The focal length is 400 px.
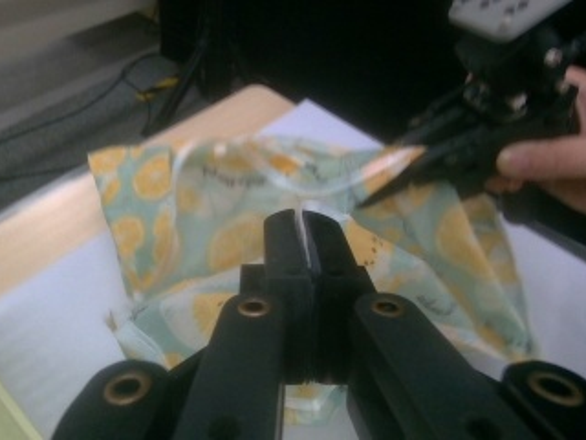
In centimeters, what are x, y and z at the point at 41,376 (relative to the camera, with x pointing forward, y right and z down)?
(32.0, -21.5, 13.4)

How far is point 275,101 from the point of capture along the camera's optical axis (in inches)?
25.64

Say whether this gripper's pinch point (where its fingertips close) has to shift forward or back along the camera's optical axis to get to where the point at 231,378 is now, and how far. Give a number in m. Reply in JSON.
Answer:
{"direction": "back", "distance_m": 0.059}

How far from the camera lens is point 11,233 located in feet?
1.371

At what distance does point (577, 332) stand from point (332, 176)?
377 mm

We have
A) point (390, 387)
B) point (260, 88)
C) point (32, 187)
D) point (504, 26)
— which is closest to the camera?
point (390, 387)

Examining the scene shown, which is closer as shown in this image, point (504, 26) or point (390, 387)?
point (390, 387)

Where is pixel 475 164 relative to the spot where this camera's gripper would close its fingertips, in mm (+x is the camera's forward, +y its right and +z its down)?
(129, 107, -41)

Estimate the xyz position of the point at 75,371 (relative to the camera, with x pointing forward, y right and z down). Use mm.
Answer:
(328, -188, 131)

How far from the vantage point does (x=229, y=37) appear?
147.9cm

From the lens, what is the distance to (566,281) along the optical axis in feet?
1.612

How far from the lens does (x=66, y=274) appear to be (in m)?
0.379

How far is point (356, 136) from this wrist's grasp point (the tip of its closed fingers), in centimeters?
51.1

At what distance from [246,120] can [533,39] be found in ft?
1.462

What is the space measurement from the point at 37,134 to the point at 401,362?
5.465 ft

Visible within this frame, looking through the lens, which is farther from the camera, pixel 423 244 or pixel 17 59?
pixel 17 59

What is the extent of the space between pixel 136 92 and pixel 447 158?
1.672 metres

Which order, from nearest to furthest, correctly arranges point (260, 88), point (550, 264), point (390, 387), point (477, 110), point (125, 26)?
point (390, 387) < point (477, 110) < point (550, 264) < point (260, 88) < point (125, 26)

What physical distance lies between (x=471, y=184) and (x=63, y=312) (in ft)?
1.175

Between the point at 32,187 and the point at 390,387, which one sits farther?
the point at 32,187

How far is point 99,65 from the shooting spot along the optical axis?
1711 mm

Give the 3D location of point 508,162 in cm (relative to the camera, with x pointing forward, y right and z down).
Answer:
(23.3, 12.0, -3.2)

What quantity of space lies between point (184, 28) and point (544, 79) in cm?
154.2

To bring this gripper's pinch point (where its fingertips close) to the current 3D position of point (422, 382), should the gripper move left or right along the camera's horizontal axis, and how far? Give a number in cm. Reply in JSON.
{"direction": "right", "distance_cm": 1.7}

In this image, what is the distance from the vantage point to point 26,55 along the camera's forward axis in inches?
64.45

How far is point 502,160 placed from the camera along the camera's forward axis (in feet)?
0.770

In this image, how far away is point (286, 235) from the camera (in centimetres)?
10.3
